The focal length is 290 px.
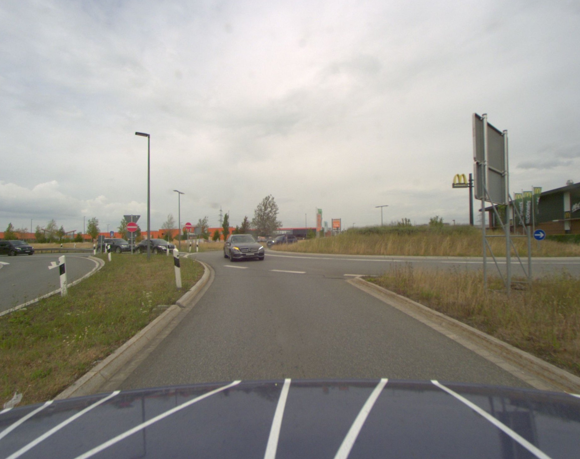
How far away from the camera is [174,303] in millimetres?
5569

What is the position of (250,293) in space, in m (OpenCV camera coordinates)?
(-1.10, 1.75, 7.73)

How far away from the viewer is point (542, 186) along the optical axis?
4954 cm

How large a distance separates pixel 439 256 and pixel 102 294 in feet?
50.7

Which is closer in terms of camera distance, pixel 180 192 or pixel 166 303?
pixel 166 303

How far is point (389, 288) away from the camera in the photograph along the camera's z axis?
708cm

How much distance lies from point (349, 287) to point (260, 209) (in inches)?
2147

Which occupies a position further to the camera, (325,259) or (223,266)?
(325,259)

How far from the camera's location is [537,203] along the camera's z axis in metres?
49.6

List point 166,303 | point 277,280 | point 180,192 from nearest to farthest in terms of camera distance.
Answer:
point 166,303, point 277,280, point 180,192

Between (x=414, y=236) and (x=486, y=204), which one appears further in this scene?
(x=414, y=236)

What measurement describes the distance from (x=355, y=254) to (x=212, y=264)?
26.6 feet

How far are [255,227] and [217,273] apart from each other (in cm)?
5085

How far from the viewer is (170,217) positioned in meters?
69.8

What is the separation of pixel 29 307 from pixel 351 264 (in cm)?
1143

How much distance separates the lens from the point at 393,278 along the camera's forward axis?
293 inches

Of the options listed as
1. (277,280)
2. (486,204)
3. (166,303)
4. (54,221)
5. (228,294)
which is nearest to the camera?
(486,204)

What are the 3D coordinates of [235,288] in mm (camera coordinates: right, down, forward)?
(-1628, 1775, 8464)

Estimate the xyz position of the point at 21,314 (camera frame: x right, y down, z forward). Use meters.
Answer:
(-5.47, 1.73, 5.74)

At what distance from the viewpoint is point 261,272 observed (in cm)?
1147

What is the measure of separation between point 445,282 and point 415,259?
831 cm

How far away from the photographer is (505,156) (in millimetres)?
6332

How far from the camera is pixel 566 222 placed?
1908 inches
